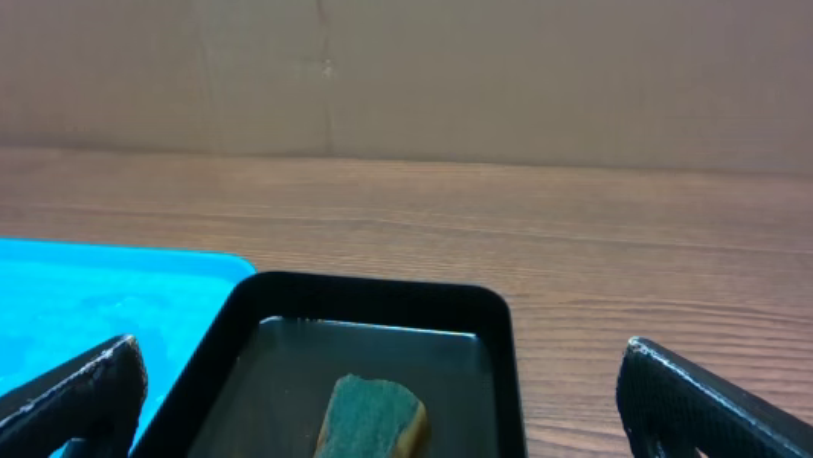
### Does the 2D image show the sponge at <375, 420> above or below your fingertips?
In the 2D image, the sponge at <375, 420> is below the fingertips.

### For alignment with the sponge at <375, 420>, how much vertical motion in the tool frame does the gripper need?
Moving 6.0 inches down aligns it.

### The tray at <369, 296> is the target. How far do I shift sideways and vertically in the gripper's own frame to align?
Shift 0.3 inches to the left and 5.9 inches down.

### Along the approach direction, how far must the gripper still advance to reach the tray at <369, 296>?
Something like 8.5 inches.

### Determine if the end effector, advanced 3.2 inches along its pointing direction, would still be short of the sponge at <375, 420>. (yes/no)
yes

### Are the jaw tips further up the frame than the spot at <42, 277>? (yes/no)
No.

